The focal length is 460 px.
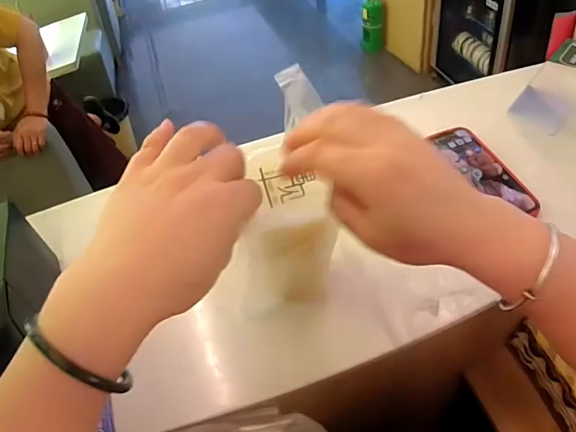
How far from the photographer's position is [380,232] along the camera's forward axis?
25.3cm

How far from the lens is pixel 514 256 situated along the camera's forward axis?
0.780 ft

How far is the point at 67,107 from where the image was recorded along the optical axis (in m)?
1.271

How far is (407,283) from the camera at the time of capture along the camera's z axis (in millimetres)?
418

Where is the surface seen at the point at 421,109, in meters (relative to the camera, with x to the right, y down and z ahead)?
(0.186, -0.147, 0.605)

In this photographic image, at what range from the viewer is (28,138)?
0.999 m

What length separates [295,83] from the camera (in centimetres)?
32.5

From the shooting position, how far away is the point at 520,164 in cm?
51.4

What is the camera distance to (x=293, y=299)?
1.305ft

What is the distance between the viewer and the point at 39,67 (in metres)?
0.998

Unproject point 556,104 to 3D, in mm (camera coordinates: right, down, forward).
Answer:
(404, -164, 588)

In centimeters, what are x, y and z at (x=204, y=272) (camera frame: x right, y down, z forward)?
(-4.3, 2.9, 23.3)
